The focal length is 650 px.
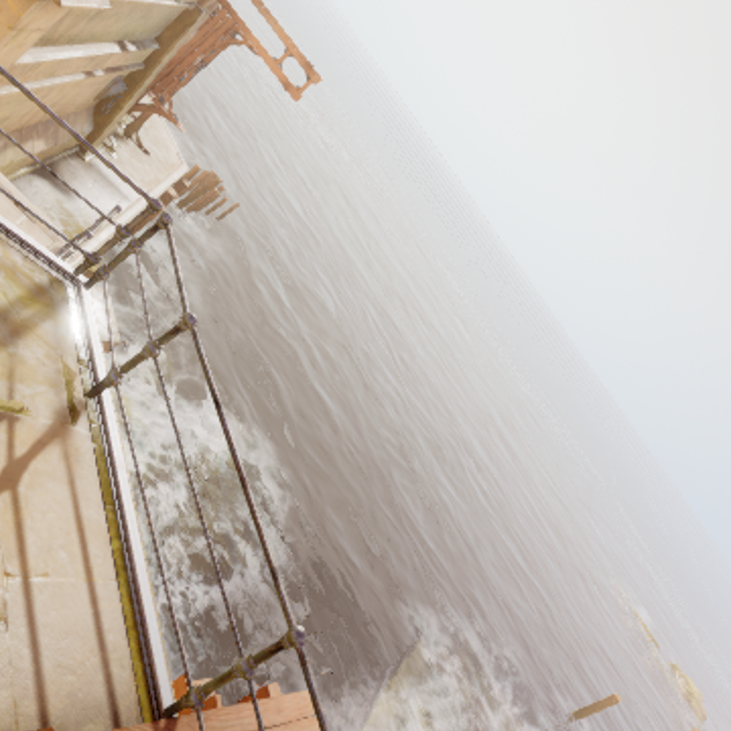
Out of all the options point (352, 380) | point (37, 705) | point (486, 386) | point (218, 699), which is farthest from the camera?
point (486, 386)

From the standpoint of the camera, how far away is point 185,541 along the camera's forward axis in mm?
15982

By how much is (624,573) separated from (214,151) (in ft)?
207

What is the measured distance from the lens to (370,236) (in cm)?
6492

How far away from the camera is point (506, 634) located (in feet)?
104

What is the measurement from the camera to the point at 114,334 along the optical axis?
5.49 meters

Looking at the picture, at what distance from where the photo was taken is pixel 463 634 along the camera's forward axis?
2691cm

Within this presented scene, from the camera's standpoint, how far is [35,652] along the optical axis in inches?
134

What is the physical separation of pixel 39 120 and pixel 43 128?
1.52 ft

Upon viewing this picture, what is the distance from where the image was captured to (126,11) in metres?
13.2

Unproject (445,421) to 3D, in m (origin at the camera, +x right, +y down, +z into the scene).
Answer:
(5.80, 3.88, 46.17)

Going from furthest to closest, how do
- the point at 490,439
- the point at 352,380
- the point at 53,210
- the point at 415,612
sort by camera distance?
the point at 490,439 → the point at 352,380 → the point at 415,612 → the point at 53,210

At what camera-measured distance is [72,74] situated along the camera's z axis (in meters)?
13.4

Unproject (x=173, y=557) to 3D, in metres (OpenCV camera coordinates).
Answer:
(-4.36, 4.36, 15.34)

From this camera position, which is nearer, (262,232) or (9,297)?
(9,297)

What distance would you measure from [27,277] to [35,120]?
11817 millimetres

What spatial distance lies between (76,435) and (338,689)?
1584cm

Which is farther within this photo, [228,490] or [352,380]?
[352,380]

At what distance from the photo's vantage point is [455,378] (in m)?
58.4

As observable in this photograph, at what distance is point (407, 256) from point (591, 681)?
2009 inches

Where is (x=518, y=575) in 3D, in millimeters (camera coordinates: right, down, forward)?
(9239, 12467, 38940)

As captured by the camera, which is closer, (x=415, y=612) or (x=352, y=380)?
(x=415, y=612)

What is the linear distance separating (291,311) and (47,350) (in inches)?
1122
